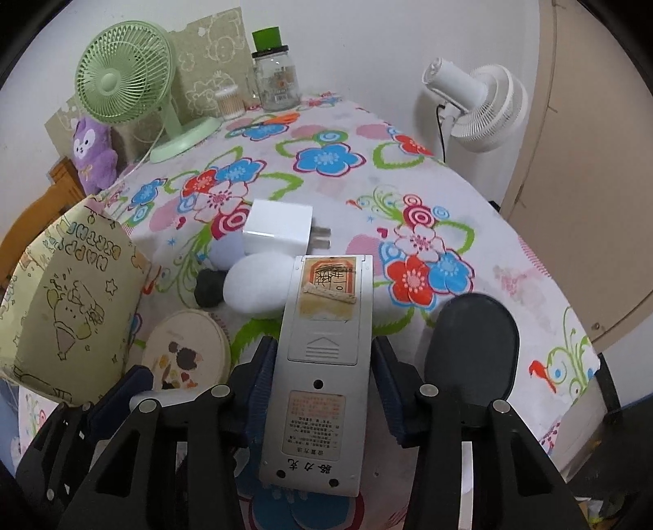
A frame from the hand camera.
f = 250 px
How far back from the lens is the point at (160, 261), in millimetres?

Roughly 208 millimetres

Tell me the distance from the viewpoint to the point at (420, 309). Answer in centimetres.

Roughly 15 centimetres

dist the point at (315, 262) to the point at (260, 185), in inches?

Roughly 6 inches

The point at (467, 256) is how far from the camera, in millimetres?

Roughly 167 millimetres

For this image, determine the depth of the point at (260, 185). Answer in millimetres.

Roughly 250 millimetres

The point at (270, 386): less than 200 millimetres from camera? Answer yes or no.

Yes

